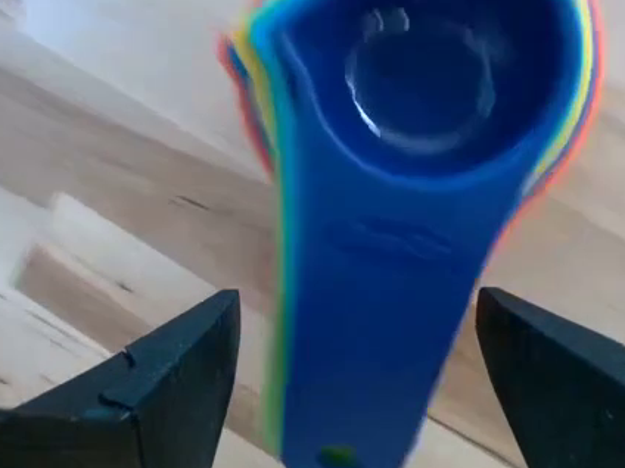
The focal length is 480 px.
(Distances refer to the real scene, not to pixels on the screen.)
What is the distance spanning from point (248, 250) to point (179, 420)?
10.8cm

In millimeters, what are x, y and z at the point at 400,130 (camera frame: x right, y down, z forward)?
(20, -24, 109)

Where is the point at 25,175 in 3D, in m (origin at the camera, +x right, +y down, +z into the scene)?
(-0.113, -0.023, 0.187)

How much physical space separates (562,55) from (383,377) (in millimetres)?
78

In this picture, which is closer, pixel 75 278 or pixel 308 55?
pixel 308 55

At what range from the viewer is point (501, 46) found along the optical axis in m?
0.102

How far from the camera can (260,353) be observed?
0.178 meters

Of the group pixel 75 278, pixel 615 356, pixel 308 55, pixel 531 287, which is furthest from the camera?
pixel 75 278

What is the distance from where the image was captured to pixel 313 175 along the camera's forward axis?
0.332 feet

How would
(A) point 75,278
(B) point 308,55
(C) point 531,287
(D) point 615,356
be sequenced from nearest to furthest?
(D) point 615,356 → (B) point 308,55 → (C) point 531,287 → (A) point 75,278

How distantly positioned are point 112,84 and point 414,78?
0.123 meters

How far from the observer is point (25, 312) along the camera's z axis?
0.625 feet

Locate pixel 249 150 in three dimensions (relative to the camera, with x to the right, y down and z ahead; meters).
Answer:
(-0.023, -0.030, 0.173)

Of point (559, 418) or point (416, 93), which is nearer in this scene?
point (559, 418)

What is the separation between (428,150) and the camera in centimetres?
10.8

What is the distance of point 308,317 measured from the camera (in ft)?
0.354

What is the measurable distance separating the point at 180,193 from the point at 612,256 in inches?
6.03

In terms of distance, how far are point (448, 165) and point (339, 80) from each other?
0.031 metres

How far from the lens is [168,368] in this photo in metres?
0.068

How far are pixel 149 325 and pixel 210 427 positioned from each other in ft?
0.355

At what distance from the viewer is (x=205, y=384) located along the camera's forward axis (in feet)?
0.266

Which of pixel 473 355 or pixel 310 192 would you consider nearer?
pixel 310 192

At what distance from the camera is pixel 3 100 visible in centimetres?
18.6
